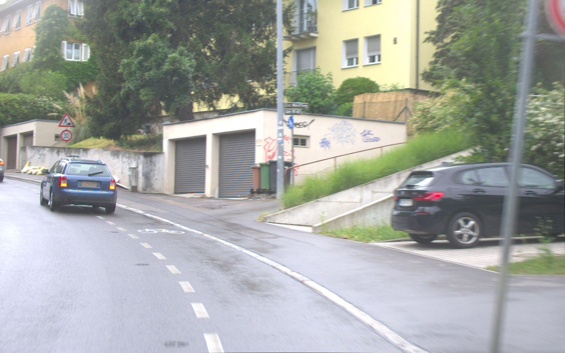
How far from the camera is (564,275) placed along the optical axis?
42.3ft

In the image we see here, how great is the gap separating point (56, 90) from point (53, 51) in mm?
6022

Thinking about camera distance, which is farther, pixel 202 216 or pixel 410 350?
pixel 202 216

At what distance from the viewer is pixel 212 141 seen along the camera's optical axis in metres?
37.4

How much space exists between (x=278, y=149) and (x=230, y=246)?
50.6 feet

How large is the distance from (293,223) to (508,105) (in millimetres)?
6709

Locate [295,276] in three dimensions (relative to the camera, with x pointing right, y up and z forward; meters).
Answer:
(0.21, -1.40, 13.75)

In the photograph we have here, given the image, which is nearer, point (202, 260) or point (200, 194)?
point (202, 260)

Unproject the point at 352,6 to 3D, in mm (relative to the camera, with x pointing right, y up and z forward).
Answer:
(3525, 8099, 49364)

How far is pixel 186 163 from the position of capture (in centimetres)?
3894

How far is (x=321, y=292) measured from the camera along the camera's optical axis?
39.2 ft

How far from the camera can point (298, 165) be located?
31.7 metres

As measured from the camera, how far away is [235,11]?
1828 inches

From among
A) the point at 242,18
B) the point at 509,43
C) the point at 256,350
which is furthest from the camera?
the point at 242,18

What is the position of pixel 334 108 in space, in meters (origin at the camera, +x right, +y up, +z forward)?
(2.29, 2.72, 42.91)

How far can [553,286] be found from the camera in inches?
473

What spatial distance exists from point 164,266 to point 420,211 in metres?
5.08

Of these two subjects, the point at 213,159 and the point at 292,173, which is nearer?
the point at 292,173

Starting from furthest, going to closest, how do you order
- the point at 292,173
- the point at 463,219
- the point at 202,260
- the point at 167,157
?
1. the point at 167,157
2. the point at 292,173
3. the point at 463,219
4. the point at 202,260

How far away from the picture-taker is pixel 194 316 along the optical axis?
400 inches

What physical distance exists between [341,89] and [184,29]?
7622mm

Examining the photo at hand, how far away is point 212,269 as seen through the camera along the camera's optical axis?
1435 cm

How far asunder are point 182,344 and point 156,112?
3692cm
